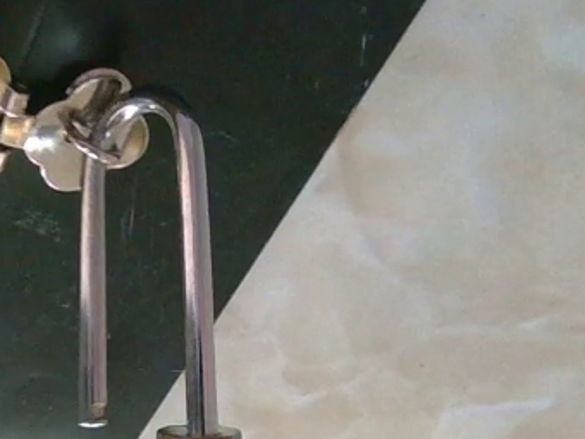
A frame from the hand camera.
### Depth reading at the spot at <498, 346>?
11.8 centimetres.

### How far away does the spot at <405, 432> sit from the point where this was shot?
12.9 centimetres.

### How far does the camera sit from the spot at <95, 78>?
10.8 centimetres.

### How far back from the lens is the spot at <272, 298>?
15.9 centimetres.

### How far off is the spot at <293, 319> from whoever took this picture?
15.3 centimetres.

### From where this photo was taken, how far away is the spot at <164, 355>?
16.8 centimetres.

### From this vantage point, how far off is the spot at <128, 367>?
16.4 centimetres.

